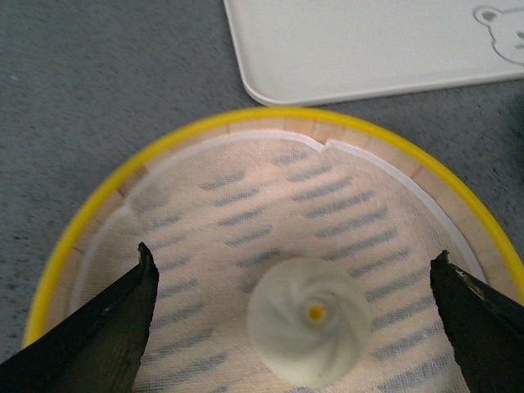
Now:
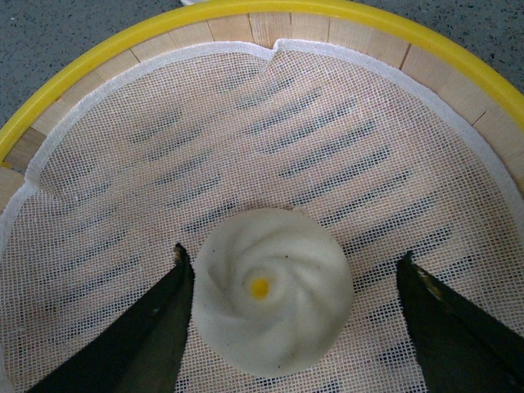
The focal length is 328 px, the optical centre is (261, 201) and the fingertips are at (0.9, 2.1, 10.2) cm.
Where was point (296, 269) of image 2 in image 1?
[339, 303]
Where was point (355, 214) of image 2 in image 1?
[370, 275]
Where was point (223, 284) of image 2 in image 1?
[287, 307]
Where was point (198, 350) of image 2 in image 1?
[243, 362]
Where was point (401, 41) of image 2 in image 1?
[416, 161]
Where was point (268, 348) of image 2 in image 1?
[314, 360]
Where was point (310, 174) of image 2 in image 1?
[339, 239]
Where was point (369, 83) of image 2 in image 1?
[388, 183]
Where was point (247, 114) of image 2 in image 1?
[296, 185]
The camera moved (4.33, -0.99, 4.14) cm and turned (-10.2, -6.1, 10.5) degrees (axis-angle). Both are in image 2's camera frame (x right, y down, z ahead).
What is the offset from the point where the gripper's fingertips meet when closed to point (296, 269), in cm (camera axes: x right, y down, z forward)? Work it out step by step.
Match in image 1: (339, 303)
Lens distortion: small
With the camera's turn undone = (339, 303) rotated by (10.2, 6.1, -10.5) degrees = (386, 225)
Shift in x = 386 - 296 = 90 px
Pixels from centre = 386 - 261 = 125 px
Depth = (focal length · move right - pixels from centre · move ahead) / shift = (328 · 4.33 - 125 · 4.14) / 90 = (1420.24 - 517.5) / 90 = 902.74 / 90 = 10.0 cm
Right of the camera = (x - centre x) · depth / focal length = (296 - 261) · 10.0 / 328 = 1.1 cm
Down from the camera = (y - centre y) · depth / focal length = (269 - 201) · 10.0 / 328 = 2.1 cm
From the fingertips = (right, down, depth) - fingertips = (1.1, 2.1, 10.0) - (0.9, 2.1, 10.2) = (0.2, 0.0, -0.2) cm
Is that point where the fingertips would close? yes
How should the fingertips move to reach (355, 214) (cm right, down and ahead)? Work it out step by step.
Match in image 1: (370, 275)
Lens distortion: small
With the camera's turn undone = (370, 275) rotated by (10.2, 6.1, -10.5) degrees = (415, 193)
Shift in x = 415 - 355 = 60 px
Pixels from centre = 415 - 261 = 154 px
Depth = (focal length · move right - pixels from centre · move ahead) / shift = (328 · 4.33 - 154 · 4.14) / 60 = (1420.24 - 637.56) / 60 = 782.68 / 60 = 13.0 cm
Right of the camera = (x - centre x) · depth / focal length = (355 - 261) · 13.0 / 328 = 3.7 cm
Down from the camera = (y - centre y) · depth / focal length = (214 - 201) · 13.0 / 328 = 0.5 cm
From the fingertips = (right, down, depth) - fingertips = (3.7, 0.5, 13.0) - (0.9, 2.1, 10.2) = (2.8, -1.6, 2.8) cm
Is that point where the fingertips would close? no
